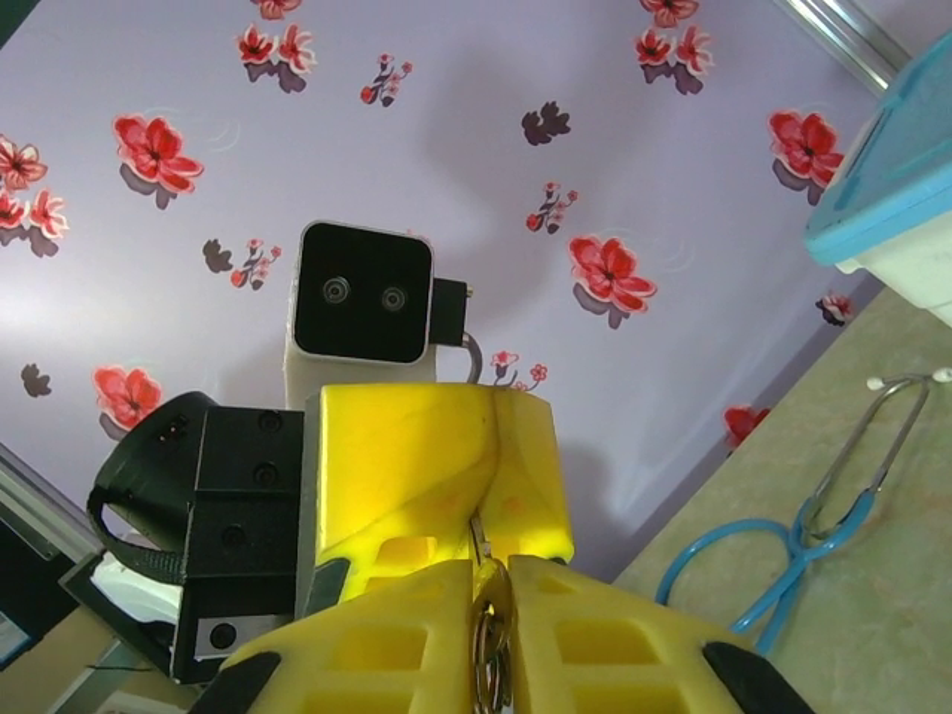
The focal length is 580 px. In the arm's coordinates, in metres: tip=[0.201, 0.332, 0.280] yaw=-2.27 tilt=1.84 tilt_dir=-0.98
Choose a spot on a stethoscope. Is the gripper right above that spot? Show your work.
Stethoscope: at (808, 543)
Going straight down, the gripper lands at: (491, 584)
Gap right in the image ≈ 0.078 m
Gap up in the image ≈ 0.335 m
Image right, in the arm's axes = (cos(yaw), sin(yaw)) = (cos(-2.27), sin(-2.27)) = (-0.644, -0.765)
Image up, in the arm's axes = (-sin(yaw), cos(yaw)) = (0.765, -0.644)
Move = gap right × image right + gap up × image up = 0.078 × (-0.644, -0.765) + 0.335 × (0.765, -0.644) = (0.206, -0.275) m
Goal = tip + move = (0.201, 0.332) + (0.206, -0.275) = (0.407, 0.057) m
Distance to move = √(0.206² + (-0.275)²) = 0.344 m
Lined up (within 0.02 m)? 0.344 ≥ 0.02, so no
